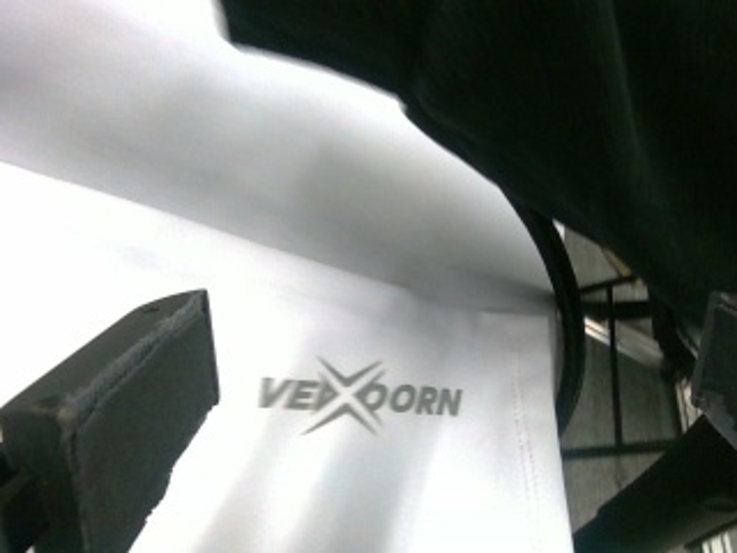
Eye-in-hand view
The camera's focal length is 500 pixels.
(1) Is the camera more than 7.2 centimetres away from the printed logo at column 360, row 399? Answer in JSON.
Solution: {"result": true}
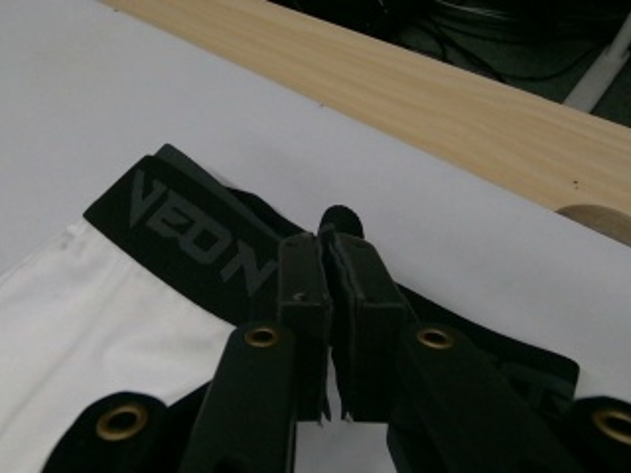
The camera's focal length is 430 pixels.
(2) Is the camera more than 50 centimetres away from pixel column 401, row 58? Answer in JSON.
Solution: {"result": false}
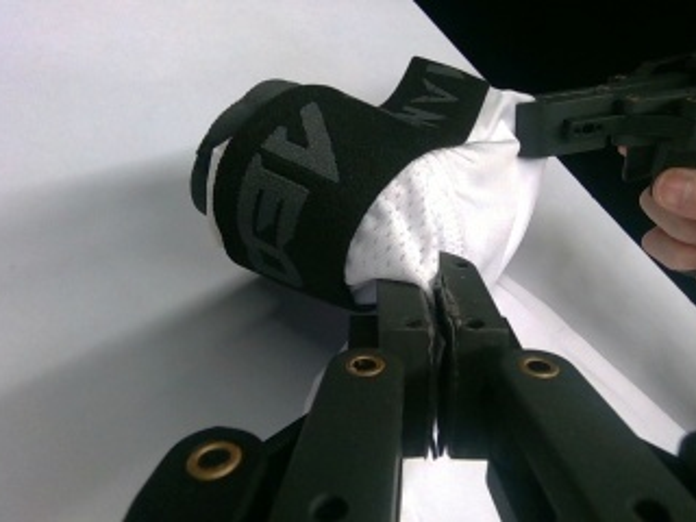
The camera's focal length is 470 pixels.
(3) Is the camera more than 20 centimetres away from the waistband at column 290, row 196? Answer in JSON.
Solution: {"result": false}
